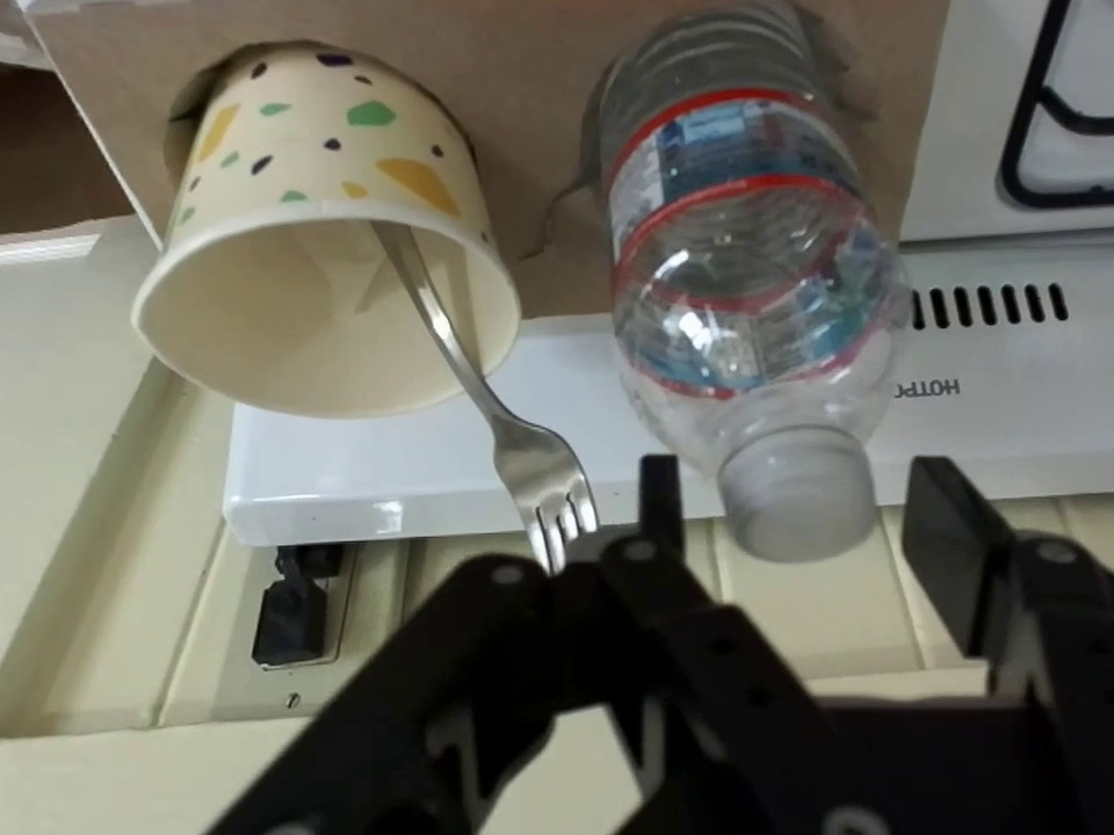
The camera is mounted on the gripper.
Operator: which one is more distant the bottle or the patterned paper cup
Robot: the patterned paper cup
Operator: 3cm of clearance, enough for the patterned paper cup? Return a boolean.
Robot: false
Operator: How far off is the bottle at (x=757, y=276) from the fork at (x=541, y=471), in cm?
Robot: 10.3cm
